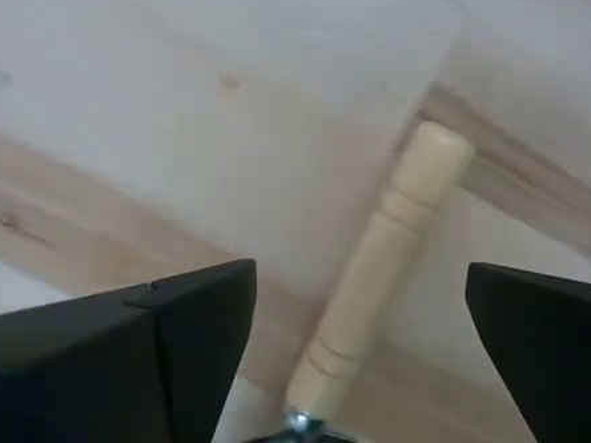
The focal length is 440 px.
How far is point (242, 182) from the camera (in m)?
0.14
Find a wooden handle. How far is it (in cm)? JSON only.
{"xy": [438, 150], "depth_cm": 12.0}
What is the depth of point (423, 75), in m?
0.13
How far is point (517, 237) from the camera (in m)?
0.14
